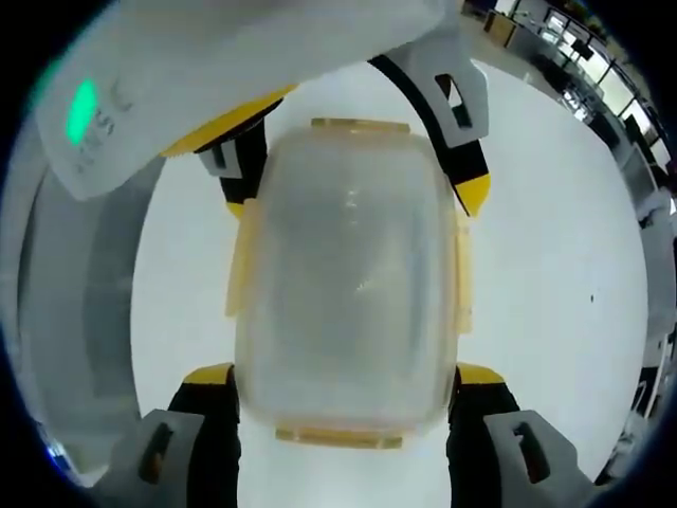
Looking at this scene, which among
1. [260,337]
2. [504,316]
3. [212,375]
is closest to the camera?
[212,375]

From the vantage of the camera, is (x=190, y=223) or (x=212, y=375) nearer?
(x=212, y=375)

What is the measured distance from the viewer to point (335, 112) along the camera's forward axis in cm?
20.8

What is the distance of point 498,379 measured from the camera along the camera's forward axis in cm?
7.0

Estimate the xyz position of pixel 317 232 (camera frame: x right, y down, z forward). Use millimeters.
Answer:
(-15, -17, 132)

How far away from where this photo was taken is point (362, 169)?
0.449 feet

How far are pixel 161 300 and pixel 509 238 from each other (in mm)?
349

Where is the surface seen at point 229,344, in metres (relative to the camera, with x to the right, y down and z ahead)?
(-0.094, 0.069, 0.158)

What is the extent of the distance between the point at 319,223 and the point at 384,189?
0.046 meters

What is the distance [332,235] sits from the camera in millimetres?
133

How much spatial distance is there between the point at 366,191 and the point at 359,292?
6.3 centimetres

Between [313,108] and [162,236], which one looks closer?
[162,236]

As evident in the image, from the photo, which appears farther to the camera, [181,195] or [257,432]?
[181,195]

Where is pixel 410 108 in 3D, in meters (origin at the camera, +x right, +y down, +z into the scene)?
(0.081, -0.181, 0.211)

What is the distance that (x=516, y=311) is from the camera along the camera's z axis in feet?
0.518

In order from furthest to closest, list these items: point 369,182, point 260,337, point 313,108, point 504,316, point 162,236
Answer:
point 313,108
point 162,236
point 504,316
point 369,182
point 260,337

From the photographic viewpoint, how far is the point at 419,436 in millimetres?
136

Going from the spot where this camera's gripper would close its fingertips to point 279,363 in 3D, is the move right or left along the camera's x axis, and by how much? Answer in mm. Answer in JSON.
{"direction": "left", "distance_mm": 46}

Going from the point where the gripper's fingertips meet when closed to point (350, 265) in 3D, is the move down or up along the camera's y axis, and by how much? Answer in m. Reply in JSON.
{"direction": "up", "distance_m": 0.053}

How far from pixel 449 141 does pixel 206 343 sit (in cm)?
21.7

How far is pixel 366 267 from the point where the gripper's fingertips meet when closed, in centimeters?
5.2

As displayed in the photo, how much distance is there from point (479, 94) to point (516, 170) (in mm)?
218

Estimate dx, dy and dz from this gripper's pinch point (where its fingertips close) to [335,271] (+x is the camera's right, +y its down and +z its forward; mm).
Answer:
(-15, -49, 1)

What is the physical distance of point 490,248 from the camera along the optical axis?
17.2 cm

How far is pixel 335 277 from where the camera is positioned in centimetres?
12.7

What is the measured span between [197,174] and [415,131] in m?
0.243

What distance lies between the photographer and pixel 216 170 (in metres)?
0.097
